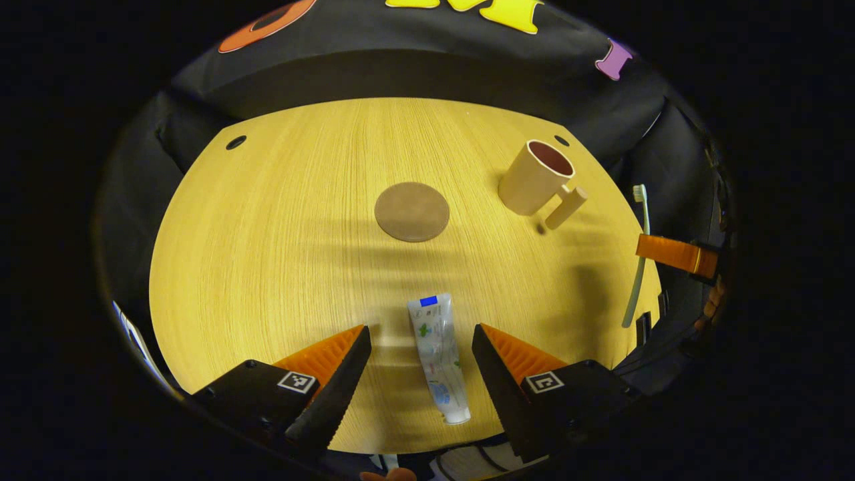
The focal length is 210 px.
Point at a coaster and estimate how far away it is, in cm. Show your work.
Pixel: (412, 212)
Opposite edges: (374, 212), (449, 212)
Apparent span = 449 - 374 = 75 px
Real span ~ 8.9 cm
Distance from the camera = focal length * real span / apparent span = 210 * 8.9 / 75 = 24.9 cm
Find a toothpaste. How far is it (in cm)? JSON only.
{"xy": [437, 357], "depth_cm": 16.9}
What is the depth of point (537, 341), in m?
0.200
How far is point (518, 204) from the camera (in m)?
0.267
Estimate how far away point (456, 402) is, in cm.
14.9
